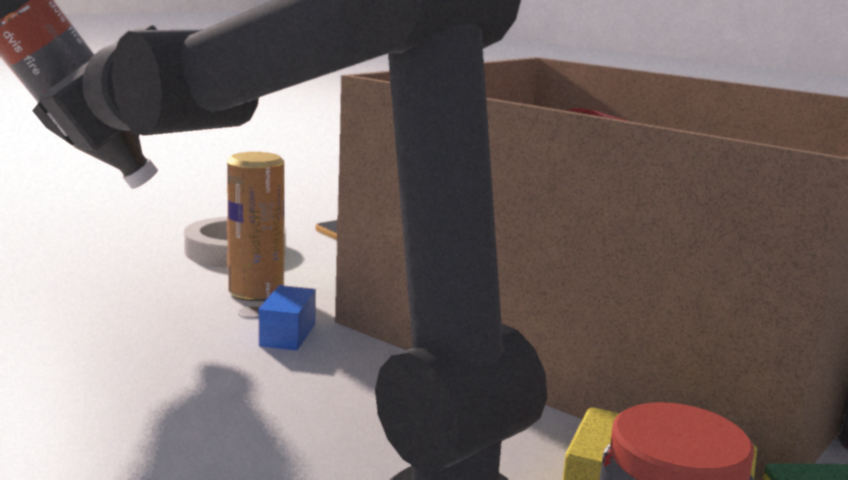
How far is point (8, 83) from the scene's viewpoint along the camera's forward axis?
6.568 ft

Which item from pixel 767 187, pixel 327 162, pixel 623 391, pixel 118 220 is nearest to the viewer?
pixel 767 187

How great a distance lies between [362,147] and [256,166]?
0.116 m

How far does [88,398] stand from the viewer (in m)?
0.654

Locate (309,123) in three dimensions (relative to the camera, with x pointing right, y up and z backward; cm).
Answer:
(-21.9, 22.3, -173.2)

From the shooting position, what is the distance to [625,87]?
907 millimetres

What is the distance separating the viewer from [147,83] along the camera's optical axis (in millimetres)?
529

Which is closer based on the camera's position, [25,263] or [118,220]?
[25,263]

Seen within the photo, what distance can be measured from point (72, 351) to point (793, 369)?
0.537 metres

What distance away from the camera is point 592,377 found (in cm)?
65.0

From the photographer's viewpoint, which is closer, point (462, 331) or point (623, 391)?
point (462, 331)

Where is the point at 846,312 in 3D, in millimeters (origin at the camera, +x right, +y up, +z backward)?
(275, -47, -590)

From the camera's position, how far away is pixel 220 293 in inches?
34.04

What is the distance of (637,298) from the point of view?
0.614 meters

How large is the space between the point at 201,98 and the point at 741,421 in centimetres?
39.4

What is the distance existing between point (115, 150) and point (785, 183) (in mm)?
534

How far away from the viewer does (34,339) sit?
74.5cm
